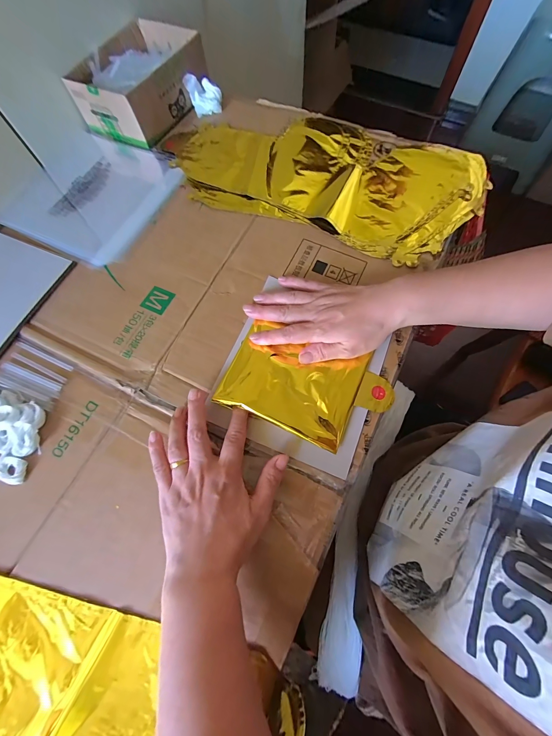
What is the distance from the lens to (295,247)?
0.40 m

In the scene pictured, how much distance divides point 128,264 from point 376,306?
0.32 m

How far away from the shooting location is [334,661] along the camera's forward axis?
37.8 centimetres

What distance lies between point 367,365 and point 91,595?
1.129 feet

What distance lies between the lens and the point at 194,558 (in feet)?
0.75

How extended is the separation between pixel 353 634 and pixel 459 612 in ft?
0.79

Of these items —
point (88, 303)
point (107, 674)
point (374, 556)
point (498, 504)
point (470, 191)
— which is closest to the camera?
point (498, 504)

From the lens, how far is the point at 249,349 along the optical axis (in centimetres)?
34.4

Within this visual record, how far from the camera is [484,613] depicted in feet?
0.58

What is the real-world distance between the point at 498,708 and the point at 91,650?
0.29 m

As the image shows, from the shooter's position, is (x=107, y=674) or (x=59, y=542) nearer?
(x=107, y=674)

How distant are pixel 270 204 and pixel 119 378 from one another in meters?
0.31

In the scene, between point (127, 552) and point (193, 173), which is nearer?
point (127, 552)

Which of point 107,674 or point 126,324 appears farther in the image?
point 126,324

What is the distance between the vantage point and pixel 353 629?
0.36m

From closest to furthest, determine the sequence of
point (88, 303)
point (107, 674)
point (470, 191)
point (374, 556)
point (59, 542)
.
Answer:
point (107, 674) → point (59, 542) → point (374, 556) → point (88, 303) → point (470, 191)

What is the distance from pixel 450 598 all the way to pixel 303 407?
18.5 centimetres

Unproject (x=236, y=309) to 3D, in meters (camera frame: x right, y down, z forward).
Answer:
(-0.048, -0.071, 0.362)

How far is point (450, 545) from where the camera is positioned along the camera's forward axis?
0.868ft

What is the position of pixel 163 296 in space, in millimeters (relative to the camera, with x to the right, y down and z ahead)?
(-141, -89, 374)

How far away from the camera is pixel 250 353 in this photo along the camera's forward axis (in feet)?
1.12

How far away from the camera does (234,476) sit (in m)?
0.27

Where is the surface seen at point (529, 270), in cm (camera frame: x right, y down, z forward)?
(24.4, -9.4, 28.8)
